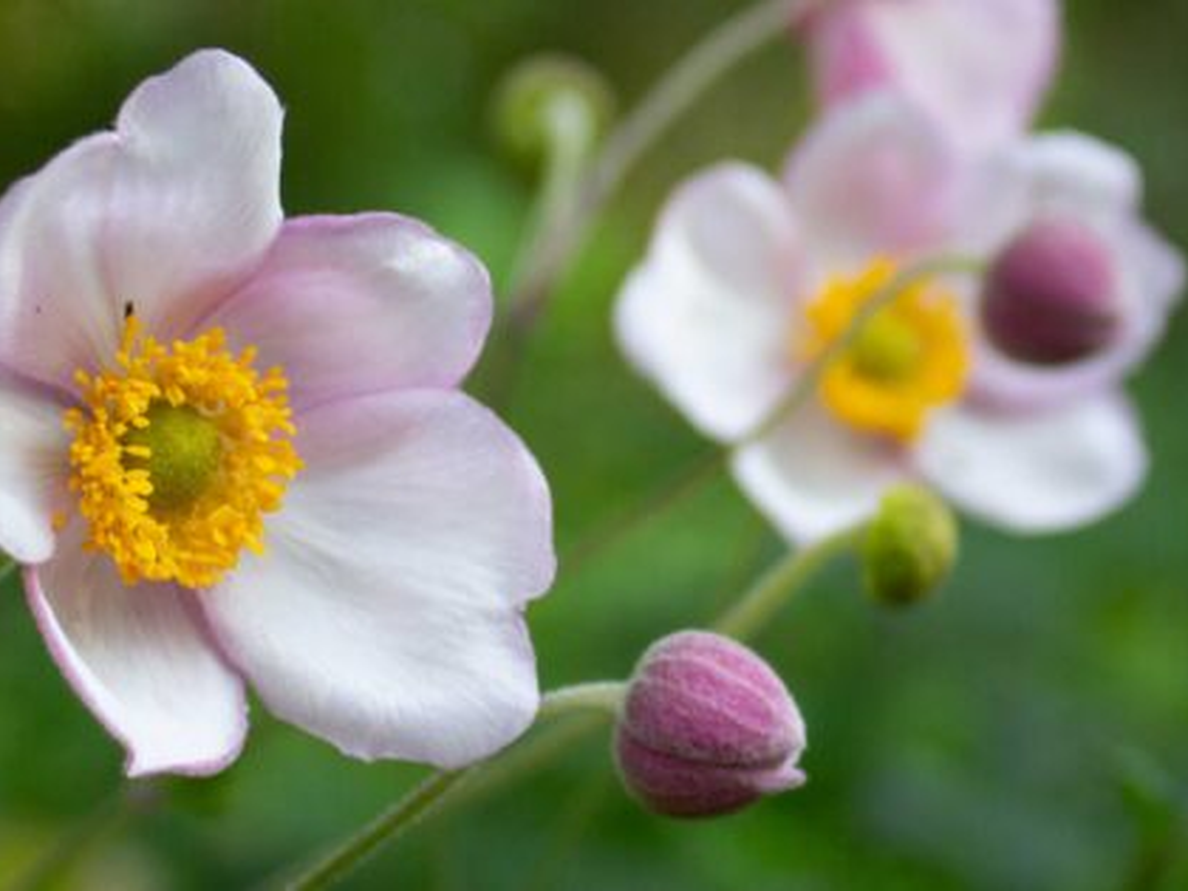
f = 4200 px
Edge to edge, the pink and white anemone flower at (233, 439) spans 2.4 inches.
Width-wise, the yellow stamen ring at (179, 459) comes in at 0.7 inches.
Edge to edge, the purple-tinged bud at (705, 728) spans 0.6 inches.
The real width of the pale pink petal at (397, 584) is roughly 1.2 inches.
